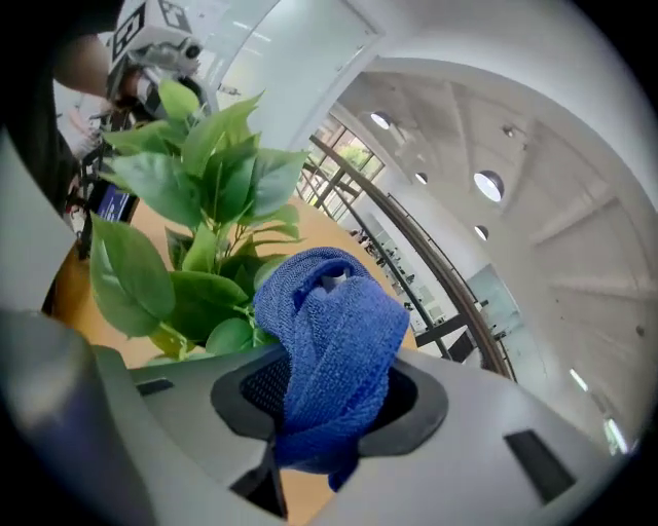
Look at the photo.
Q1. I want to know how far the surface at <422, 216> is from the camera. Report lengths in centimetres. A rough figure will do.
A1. 514 centimetres

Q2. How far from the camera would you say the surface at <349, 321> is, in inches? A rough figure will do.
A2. 3 inches

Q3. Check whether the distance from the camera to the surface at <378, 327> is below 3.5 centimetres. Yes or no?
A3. no

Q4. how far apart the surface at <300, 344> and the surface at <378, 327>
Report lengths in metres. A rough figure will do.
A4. 0.04 metres

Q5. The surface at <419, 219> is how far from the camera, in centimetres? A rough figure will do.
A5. 520 centimetres

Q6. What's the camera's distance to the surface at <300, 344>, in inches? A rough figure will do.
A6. 3 inches

